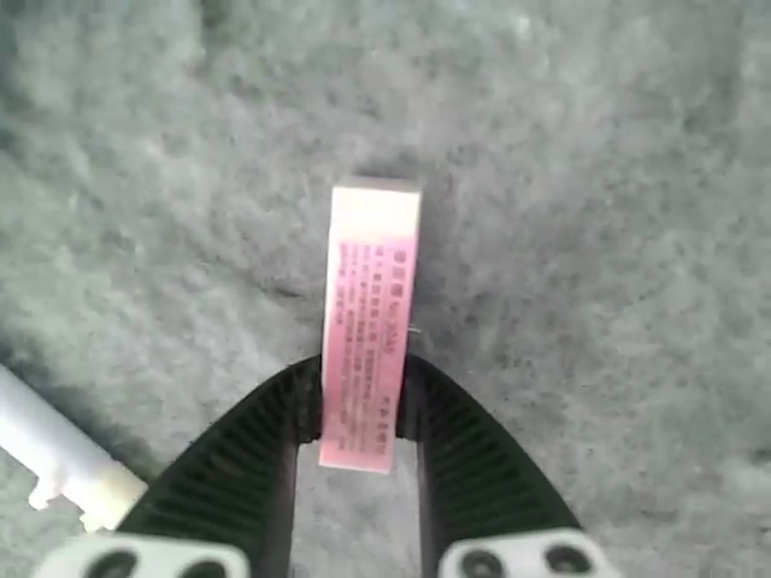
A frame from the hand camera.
In the real world, how wide is the pink eraser?
Answer: 0.016 m.
Checking: how far is the pink eraser from my camera right now?
Answer: 0.101 m.
what is distance between the pink eraser near (375, 265) and the grey mat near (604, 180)
Answer: 0.048 m.
what depth is the grey mat at
Answer: 0.107 m.
